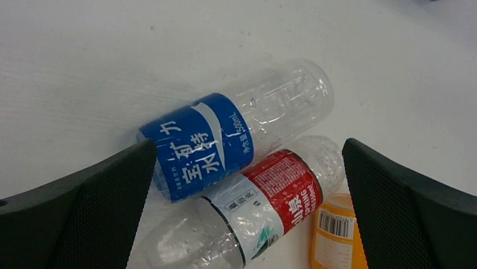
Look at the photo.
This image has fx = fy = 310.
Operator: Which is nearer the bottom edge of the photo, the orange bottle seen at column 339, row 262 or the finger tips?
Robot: the orange bottle seen at column 339, row 262
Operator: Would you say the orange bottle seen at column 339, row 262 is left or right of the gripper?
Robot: right
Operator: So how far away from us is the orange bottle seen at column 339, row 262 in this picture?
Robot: ~28.5 cm
